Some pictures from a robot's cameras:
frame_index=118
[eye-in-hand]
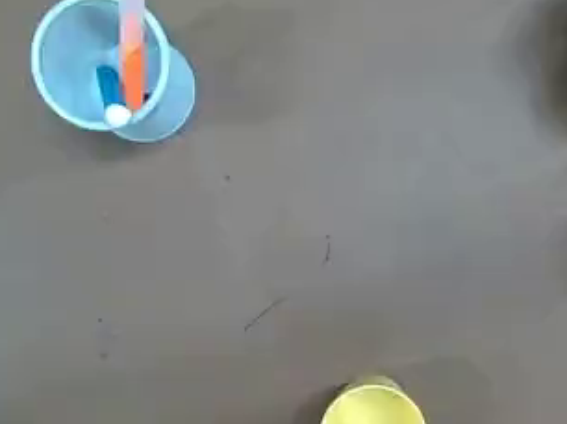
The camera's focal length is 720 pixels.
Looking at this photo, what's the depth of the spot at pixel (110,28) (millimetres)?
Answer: 547
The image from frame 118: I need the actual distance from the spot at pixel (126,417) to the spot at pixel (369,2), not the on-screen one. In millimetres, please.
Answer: 388
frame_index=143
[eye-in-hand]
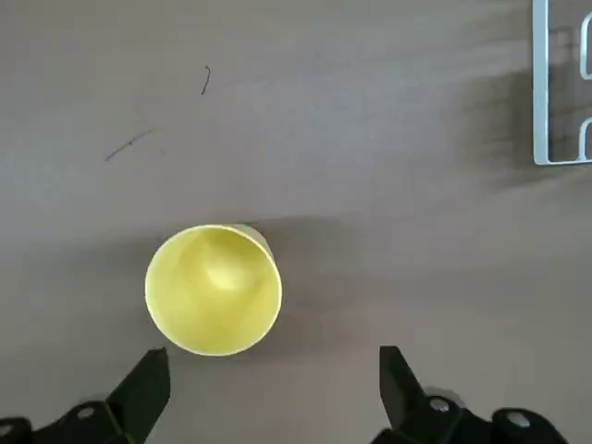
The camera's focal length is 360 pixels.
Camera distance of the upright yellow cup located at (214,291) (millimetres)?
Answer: 267
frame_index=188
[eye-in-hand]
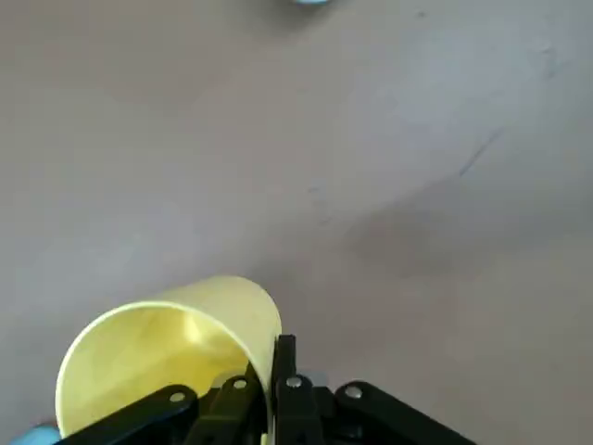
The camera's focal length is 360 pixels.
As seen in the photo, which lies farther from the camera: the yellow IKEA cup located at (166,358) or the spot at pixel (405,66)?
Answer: spot at pixel (405,66)
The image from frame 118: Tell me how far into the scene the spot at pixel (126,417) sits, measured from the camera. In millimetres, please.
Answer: 600
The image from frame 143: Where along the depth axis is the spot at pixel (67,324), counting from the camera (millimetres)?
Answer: 287
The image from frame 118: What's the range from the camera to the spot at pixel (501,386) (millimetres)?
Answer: 560
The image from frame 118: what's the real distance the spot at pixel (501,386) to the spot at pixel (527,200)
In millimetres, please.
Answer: 153
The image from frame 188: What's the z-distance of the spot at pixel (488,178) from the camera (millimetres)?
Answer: 276
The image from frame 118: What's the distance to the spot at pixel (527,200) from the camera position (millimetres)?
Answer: 560
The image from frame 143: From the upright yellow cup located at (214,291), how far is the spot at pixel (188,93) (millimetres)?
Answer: 148
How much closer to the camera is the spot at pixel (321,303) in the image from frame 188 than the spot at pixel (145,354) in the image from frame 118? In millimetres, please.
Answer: 280
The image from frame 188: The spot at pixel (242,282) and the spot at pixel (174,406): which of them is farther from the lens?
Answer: spot at pixel (242,282)
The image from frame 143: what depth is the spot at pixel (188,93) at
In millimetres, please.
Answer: 264
